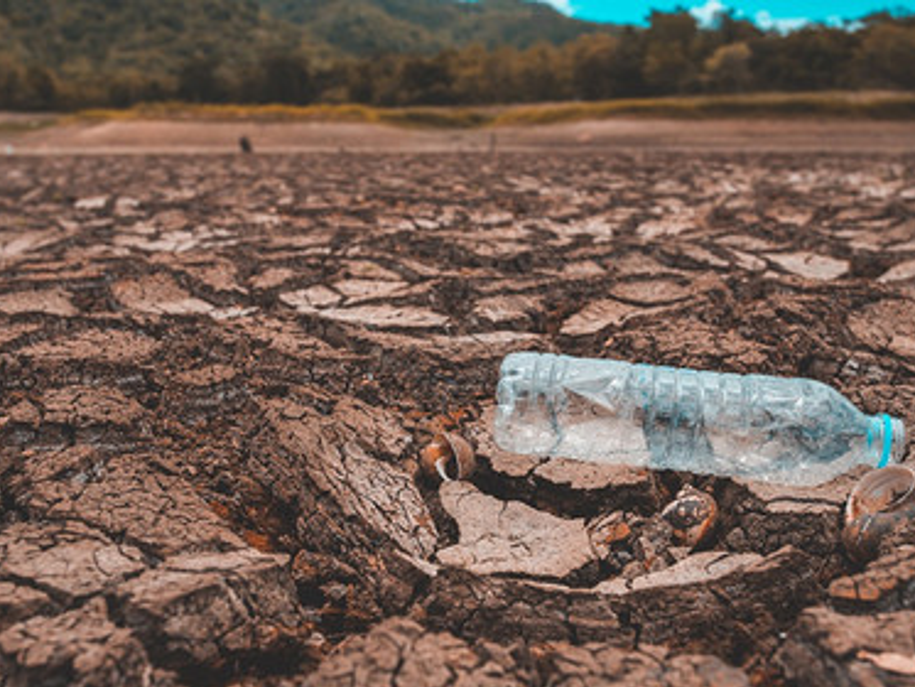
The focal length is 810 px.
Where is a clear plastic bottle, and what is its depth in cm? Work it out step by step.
Position in the image: (688, 418)
Endpoints: (496, 393), (903, 442)
Apparent span = sqrt((903 - 496)^2 + (442 - 393)^2) = 410 px
Actual span: about 21.5 cm
Depth = focal length * actual span / apparent span = 810 * 21.5 / 410 = 42.5 cm
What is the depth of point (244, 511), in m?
0.35
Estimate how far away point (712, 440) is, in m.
0.42
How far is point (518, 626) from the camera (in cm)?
28.7
